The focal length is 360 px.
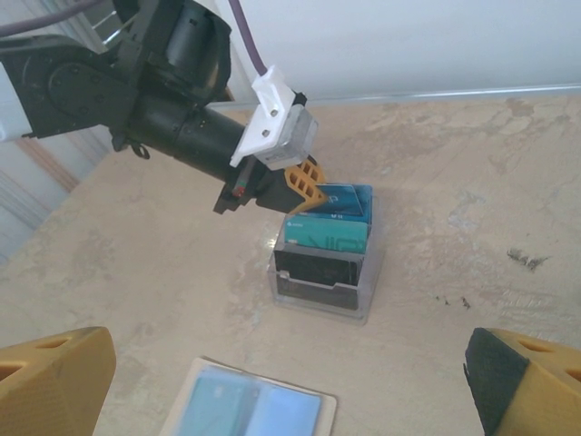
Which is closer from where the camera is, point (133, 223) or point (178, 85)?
point (178, 85)

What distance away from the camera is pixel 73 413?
0.258 feet

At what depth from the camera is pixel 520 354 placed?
2.94 inches

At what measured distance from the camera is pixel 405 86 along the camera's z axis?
0.652m

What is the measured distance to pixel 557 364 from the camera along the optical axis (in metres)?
0.071

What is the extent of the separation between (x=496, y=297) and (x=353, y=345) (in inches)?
5.54

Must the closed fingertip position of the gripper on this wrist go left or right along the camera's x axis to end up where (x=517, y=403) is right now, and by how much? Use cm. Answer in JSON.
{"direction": "right", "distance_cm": 4.8}

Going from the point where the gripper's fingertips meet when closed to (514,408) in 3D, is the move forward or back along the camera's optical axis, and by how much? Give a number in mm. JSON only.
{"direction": "back", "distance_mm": 18}

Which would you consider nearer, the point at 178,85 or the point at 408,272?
the point at 178,85

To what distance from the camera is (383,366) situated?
0.325 meters

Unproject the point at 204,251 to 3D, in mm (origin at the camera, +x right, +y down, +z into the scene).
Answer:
(-116, 49, 497)

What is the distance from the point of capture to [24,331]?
509mm

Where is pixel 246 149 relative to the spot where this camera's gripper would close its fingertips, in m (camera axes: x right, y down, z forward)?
(-0.033, -0.086, 0.185)

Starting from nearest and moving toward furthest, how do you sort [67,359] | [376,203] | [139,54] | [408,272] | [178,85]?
[67,359] → [139,54] → [178,85] → [408,272] → [376,203]

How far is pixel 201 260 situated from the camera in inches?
19.18

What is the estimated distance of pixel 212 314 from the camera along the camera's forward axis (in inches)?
16.67

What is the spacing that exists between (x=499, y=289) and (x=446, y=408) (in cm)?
12.2

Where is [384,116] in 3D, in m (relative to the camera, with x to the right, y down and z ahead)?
(0.151, -0.156, 0.563)

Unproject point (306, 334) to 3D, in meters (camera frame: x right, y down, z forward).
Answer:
(0.019, 0.123, 0.369)

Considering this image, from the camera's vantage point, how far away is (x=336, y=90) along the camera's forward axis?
2.360ft

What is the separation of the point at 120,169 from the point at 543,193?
71.7 centimetres

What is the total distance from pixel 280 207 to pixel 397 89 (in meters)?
0.436

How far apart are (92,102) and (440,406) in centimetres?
36.0

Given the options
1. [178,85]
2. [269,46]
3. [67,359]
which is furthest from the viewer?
[269,46]

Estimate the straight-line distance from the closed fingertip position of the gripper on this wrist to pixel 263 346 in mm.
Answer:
302

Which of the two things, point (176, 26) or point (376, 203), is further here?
point (376, 203)

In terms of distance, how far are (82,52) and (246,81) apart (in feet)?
1.942
